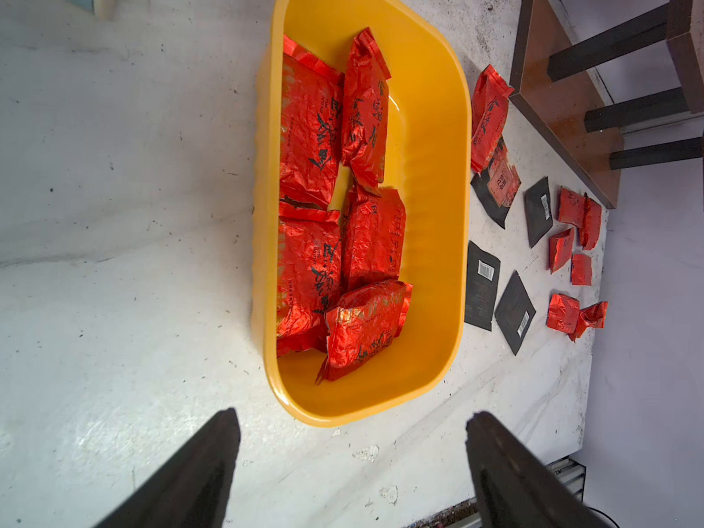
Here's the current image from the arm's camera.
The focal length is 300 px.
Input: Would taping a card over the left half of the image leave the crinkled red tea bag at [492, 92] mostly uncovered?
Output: Yes
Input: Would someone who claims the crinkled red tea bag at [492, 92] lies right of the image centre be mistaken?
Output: No
